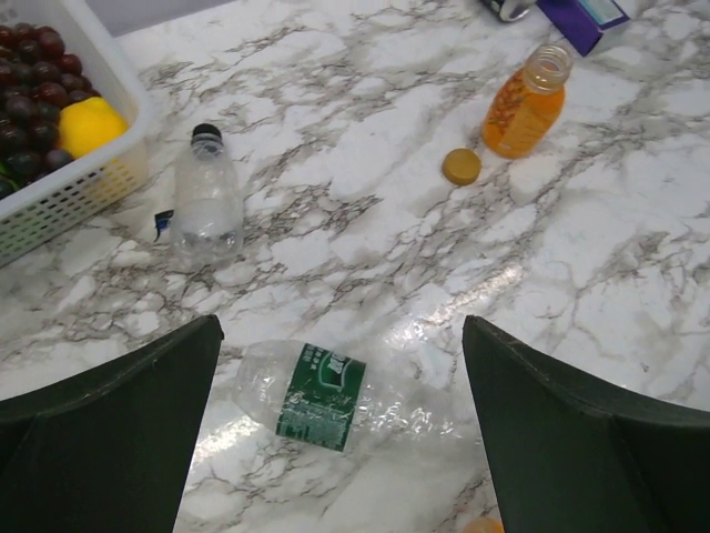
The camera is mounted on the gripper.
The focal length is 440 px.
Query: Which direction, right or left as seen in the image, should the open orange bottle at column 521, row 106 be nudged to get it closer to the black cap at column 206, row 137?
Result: Left
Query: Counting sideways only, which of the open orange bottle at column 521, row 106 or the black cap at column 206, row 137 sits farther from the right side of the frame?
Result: The black cap
